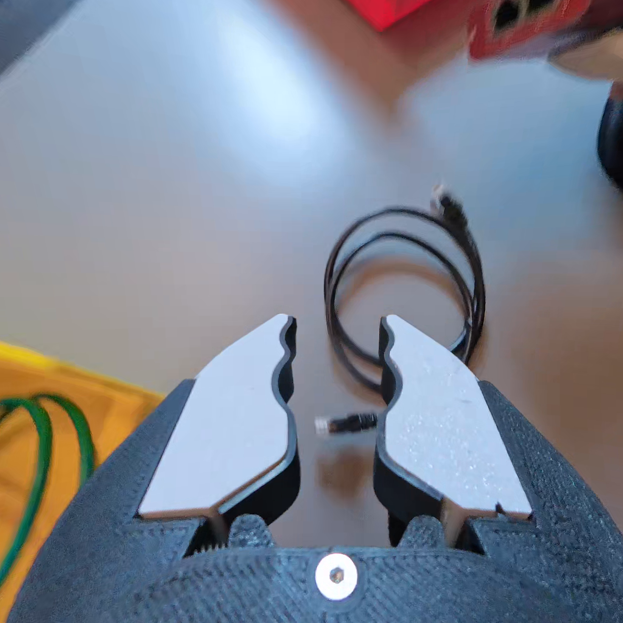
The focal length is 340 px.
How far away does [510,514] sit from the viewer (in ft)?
0.183

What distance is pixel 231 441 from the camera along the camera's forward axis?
0.245ft

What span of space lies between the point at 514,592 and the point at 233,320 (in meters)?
0.219

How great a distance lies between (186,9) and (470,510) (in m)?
0.415

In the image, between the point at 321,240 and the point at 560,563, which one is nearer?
the point at 560,563

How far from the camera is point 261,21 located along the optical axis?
324 millimetres

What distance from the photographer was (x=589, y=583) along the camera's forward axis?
45 millimetres

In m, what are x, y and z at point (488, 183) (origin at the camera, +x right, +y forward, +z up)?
(0.146, 0.279, 0.101)

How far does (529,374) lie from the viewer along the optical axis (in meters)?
0.231

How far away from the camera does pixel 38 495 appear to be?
7.32 inches

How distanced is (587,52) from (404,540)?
237 mm

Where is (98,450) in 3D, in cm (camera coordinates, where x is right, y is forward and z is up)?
(-10.4, 17.2, -7.1)

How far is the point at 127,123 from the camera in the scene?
29.0 cm

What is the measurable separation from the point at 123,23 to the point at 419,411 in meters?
0.393

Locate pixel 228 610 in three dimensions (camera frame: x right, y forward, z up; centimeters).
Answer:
(-1.1, 4.3, -4.1)

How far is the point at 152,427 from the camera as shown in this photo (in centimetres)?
8.0

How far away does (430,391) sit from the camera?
0.281 feet

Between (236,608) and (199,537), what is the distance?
1.7 centimetres

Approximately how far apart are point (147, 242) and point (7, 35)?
0.692ft
